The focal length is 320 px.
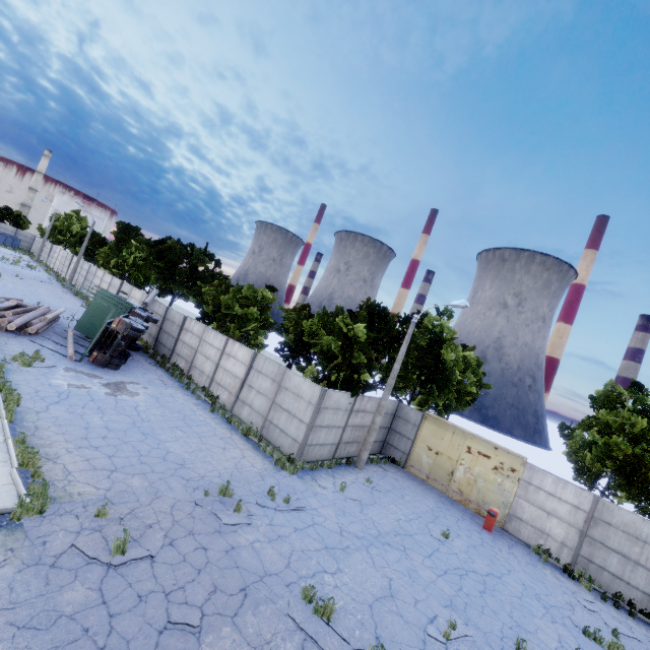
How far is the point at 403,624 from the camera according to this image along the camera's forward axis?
27.0 ft

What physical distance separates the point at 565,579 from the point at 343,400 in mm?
12018

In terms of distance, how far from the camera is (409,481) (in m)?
18.7

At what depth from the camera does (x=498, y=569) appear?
1276 centimetres

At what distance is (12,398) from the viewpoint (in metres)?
10.9

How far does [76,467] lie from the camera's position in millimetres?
9289

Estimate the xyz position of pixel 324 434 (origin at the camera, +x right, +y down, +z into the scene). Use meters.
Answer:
(-0.03, 5.45, 16.23)

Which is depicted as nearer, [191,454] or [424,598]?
[424,598]

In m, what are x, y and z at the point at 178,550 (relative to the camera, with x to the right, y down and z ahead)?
(-3.52, 5.42, 7.80)

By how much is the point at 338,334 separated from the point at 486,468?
1111 centimetres

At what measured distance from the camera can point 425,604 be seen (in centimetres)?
922

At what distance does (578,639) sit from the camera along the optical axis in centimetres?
1034

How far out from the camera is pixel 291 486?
500 inches

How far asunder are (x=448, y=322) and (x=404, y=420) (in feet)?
29.0

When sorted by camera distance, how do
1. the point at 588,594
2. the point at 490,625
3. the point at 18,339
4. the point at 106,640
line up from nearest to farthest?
the point at 106,640, the point at 490,625, the point at 588,594, the point at 18,339

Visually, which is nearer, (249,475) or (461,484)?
(249,475)

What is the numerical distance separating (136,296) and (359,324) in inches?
911

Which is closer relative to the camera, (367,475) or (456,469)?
(367,475)

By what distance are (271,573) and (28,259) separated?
68.5 m

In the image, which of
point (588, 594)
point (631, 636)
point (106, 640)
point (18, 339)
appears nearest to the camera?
point (106, 640)

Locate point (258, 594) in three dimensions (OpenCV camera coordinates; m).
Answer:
(-1.53, 6.19, 7.46)

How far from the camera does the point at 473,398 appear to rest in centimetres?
3306

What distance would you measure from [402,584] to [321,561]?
263 cm
